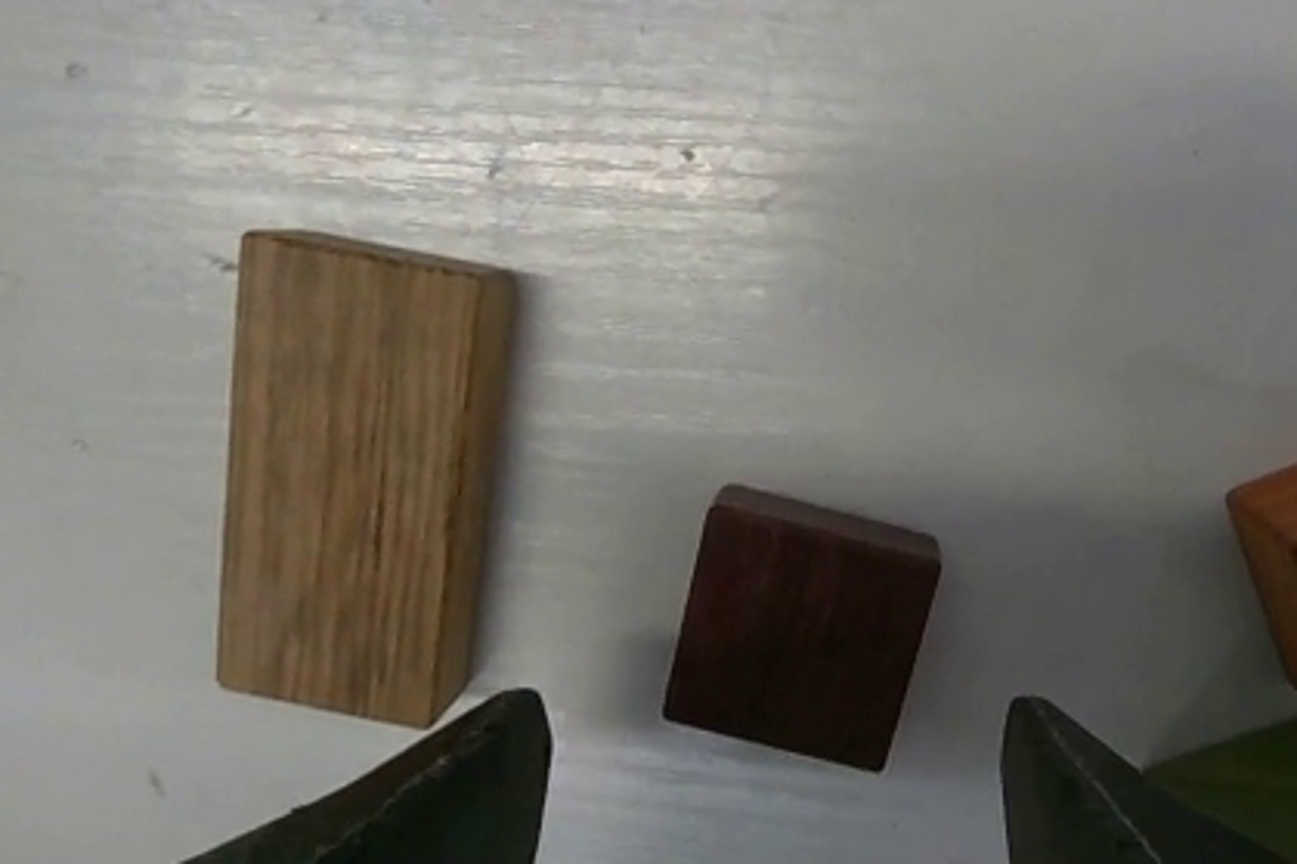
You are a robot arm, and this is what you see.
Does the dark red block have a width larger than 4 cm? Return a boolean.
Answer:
False
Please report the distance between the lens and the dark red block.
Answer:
15.1 cm
